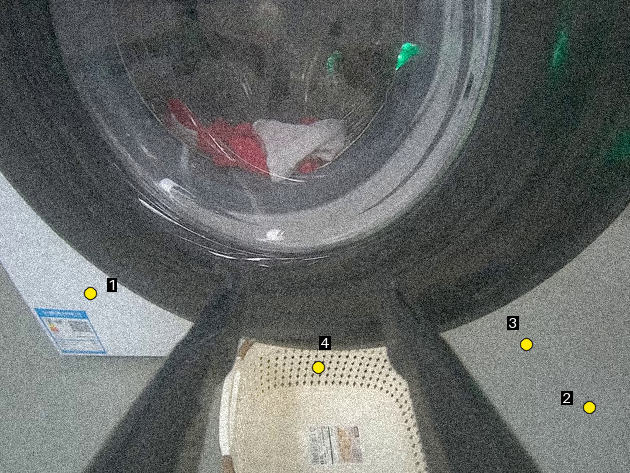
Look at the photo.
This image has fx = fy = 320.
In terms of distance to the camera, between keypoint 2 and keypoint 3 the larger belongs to keypoint 3.
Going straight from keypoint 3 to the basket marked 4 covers 47.4 cm.
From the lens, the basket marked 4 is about 52.1 cm away.
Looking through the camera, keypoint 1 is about 41.9 cm away.
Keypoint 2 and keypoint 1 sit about 86.5 cm from each other.
